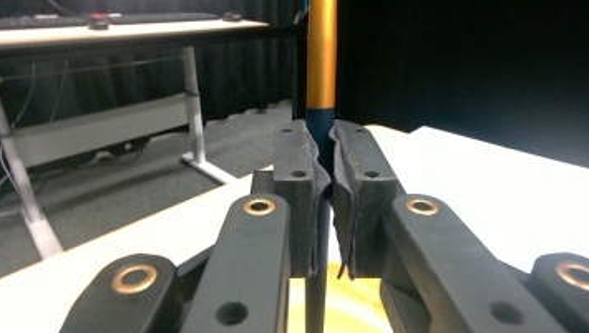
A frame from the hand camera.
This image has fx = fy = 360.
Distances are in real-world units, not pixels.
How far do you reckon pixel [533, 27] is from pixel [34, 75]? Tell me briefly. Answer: About 66.9 in.
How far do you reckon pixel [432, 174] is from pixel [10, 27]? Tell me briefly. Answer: About 49.7 in.
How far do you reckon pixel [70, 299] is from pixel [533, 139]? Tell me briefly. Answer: About 42.1 in.
